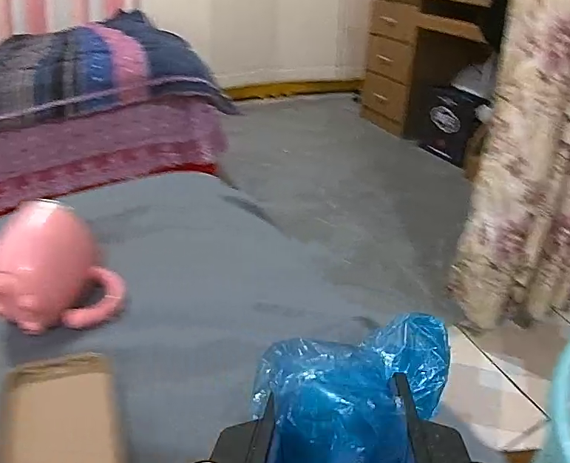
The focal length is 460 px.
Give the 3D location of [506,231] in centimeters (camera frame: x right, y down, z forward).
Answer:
(42.0, -0.7, 80.0)

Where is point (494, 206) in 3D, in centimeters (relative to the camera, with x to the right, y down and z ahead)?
(39.5, -5.4, 80.7)

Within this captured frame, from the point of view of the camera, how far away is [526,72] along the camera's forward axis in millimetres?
675

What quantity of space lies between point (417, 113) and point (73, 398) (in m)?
2.073

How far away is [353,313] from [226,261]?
112 mm

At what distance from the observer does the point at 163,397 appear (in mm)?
246

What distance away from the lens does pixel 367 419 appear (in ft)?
0.294

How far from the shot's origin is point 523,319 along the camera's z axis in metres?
0.990

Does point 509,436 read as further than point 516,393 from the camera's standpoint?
No

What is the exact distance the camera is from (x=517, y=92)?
0.701 m

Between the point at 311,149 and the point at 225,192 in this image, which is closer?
the point at 225,192

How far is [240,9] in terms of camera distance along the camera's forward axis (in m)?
2.376

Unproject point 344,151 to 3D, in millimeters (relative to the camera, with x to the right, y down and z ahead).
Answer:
(255, -352, 1962)

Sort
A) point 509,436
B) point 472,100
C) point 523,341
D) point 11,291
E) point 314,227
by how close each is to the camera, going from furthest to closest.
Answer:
point 472,100, point 314,227, point 523,341, point 509,436, point 11,291

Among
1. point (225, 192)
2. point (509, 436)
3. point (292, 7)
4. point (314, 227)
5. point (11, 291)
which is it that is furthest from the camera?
point (292, 7)

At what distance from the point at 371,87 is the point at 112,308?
7.190ft

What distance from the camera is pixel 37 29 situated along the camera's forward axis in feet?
8.002

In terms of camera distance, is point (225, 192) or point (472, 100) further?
point (472, 100)

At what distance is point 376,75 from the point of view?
7.217 feet

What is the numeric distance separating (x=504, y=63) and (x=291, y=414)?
2.664 ft

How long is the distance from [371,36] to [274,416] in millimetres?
2346

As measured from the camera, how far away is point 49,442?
0.697 feet

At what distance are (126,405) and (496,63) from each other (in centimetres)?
192.6
